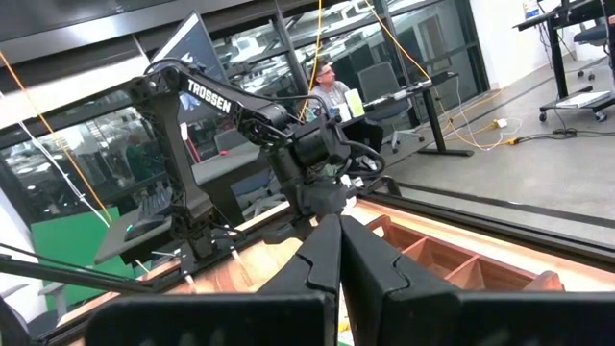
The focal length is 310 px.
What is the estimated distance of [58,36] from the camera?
3005 mm

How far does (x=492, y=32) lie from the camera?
420.4 centimetres

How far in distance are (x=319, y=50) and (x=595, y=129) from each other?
284.9 cm

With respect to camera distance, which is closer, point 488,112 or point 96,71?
point 96,71

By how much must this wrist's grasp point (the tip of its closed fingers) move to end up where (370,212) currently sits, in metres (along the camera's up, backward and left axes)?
(-0.065, -0.540, -0.106)

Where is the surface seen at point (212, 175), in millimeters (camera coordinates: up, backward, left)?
(-9, -1050, 343)

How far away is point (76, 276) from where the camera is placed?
23.39 inches

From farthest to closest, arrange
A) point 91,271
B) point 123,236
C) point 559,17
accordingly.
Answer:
point 559,17 > point 123,236 > point 91,271

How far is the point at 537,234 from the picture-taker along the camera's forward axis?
380mm

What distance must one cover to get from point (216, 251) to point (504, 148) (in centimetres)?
282.1

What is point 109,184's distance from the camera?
3347 millimetres

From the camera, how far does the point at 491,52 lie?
4.25 meters

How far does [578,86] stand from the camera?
3.08 meters

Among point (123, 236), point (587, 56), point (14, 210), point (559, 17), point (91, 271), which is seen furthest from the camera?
point (587, 56)

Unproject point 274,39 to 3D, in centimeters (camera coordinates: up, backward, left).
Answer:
(157.3, -367.4, 47.4)

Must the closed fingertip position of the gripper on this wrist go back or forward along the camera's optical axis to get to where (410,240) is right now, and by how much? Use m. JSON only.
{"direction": "forward", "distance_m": 0.327}

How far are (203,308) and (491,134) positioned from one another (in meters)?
3.59

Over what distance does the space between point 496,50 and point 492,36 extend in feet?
0.66

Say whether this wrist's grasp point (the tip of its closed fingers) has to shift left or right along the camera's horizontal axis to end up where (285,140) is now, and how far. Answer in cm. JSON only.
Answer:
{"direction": "left", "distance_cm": 5.5}

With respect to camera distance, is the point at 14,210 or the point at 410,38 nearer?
the point at 14,210

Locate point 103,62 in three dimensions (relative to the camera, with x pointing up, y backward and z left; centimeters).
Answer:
(114.7, -321.7, 220.6)

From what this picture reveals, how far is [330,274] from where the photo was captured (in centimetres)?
6.5

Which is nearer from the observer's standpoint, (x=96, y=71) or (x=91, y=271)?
(x=91, y=271)

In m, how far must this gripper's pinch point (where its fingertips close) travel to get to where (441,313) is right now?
0.07

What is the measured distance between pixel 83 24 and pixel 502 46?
16.579 ft

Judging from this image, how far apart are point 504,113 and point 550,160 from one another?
1.48 meters

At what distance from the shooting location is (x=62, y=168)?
3.21 metres
